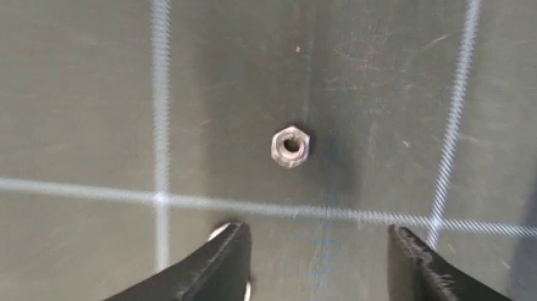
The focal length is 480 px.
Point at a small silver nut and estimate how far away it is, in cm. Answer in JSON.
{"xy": [289, 141], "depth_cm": 17.9}
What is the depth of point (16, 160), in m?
0.182
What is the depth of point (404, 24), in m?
0.165
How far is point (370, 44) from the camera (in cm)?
16.8
